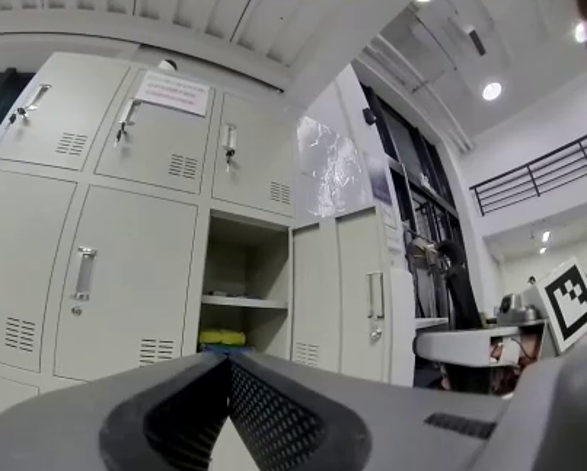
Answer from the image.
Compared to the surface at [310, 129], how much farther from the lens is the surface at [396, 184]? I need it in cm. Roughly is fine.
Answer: 216 cm
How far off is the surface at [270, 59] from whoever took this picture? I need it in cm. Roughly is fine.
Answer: 151 cm
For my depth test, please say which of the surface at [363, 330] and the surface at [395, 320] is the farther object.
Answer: the surface at [395, 320]
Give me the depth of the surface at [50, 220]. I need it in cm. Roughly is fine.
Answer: 27 cm
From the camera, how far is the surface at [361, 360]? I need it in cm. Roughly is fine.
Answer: 44 cm
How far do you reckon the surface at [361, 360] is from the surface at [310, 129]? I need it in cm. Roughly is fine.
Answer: 92 cm
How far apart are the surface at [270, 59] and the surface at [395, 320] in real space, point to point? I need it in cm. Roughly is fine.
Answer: 192 cm
